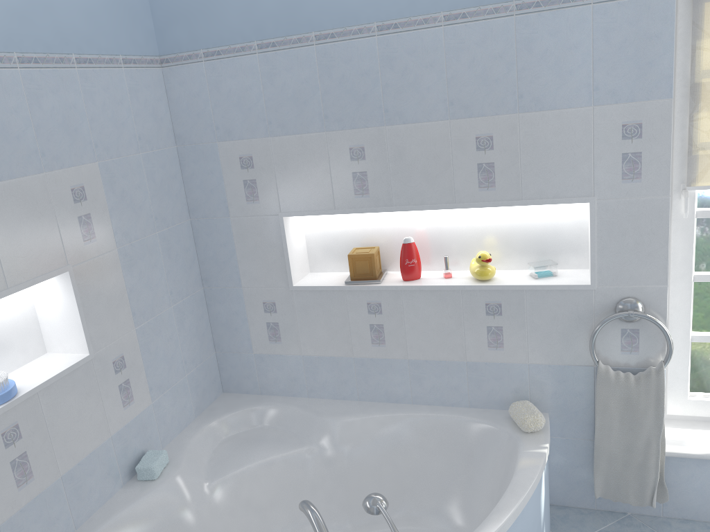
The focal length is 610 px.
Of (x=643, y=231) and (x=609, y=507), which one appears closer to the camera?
(x=643, y=231)

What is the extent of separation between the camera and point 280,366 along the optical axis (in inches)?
114

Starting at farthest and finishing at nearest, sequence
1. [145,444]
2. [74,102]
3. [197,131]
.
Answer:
1. [197,131]
2. [145,444]
3. [74,102]

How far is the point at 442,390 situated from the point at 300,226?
97cm

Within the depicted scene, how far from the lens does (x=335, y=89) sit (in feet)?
7.97

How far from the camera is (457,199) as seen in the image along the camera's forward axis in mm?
2402

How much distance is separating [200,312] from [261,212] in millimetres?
585

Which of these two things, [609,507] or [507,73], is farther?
[609,507]

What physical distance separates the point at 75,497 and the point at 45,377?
45 centimetres

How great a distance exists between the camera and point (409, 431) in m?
2.65

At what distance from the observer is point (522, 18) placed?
7.02 feet

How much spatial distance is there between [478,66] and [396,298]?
3.22 feet

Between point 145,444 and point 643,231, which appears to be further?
point 145,444

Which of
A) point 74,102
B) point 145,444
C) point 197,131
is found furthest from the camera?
point 197,131

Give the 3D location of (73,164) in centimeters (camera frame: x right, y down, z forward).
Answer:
(-99, -36, 217)

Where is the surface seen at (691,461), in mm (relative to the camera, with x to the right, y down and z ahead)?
(1320, 768, 2412)

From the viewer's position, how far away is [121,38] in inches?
95.0

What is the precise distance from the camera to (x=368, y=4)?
229cm

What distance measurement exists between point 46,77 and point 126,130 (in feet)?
1.32

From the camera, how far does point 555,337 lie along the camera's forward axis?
8.00 ft

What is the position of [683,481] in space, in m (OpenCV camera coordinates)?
(1.31, 0.86, 2.45)

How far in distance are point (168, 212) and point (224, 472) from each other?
113cm

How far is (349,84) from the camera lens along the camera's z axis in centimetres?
240
